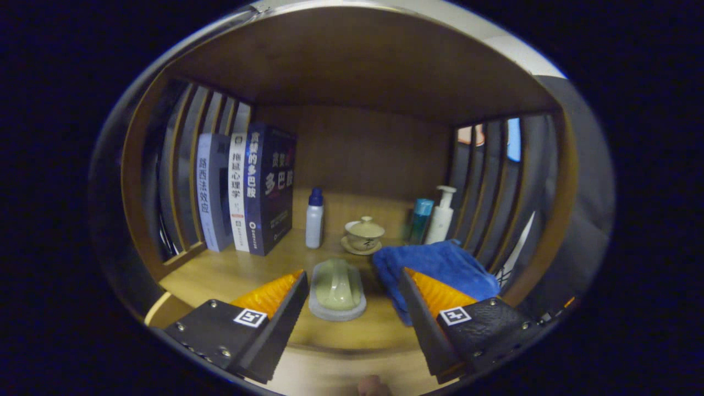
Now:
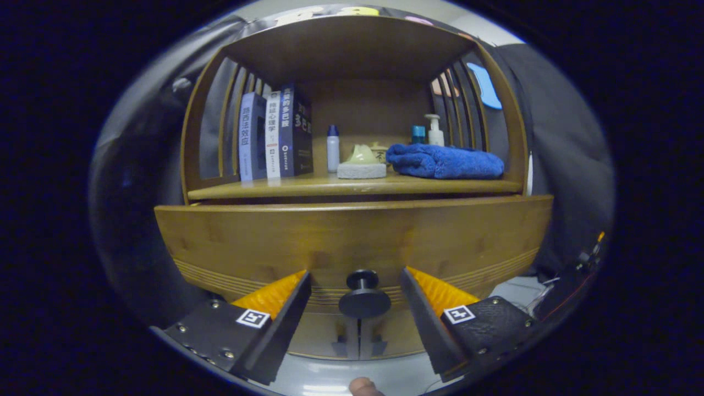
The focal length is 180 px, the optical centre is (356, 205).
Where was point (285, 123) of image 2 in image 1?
[251, 192]
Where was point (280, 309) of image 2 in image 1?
on the gripper
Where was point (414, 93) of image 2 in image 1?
[433, 141]
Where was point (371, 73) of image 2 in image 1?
[384, 106]
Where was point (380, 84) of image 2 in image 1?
[393, 123]
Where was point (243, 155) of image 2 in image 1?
[205, 224]
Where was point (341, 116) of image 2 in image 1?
[332, 165]
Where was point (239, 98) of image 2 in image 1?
[195, 138]
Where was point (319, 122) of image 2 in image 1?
[304, 171]
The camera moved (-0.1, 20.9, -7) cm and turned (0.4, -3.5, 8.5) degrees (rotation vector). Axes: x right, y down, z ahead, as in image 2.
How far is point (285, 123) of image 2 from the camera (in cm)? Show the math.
In image 1: (251, 192)
Lens distortion: too large to triangulate
Depth by eye ≈ 34.0 cm
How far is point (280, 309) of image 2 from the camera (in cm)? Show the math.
In image 1: it moves with the camera, so can't triangulate
Depth by eye ≈ 8.1 cm
